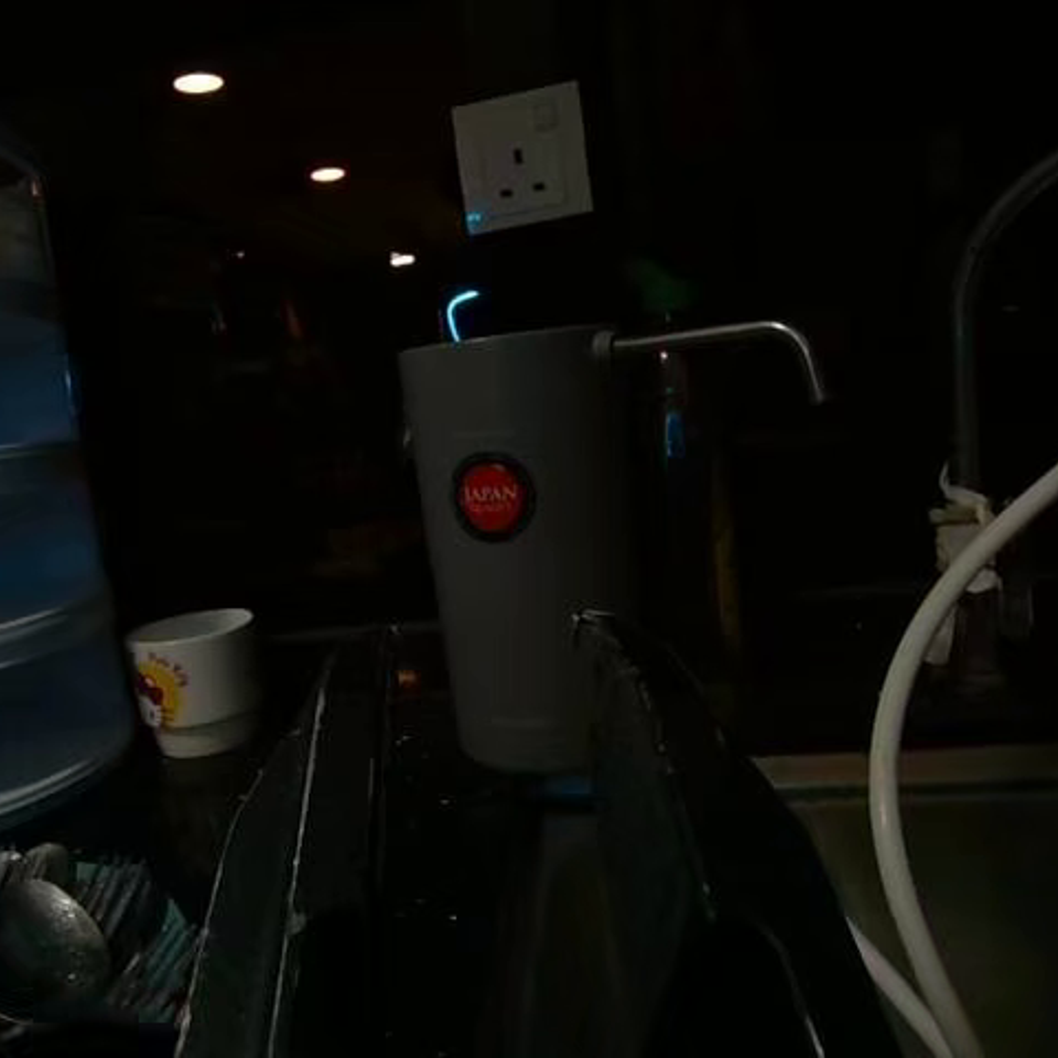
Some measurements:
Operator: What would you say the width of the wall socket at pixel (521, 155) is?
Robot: about 3.2 inches
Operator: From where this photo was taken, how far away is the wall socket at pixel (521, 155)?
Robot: about 22.6 inches
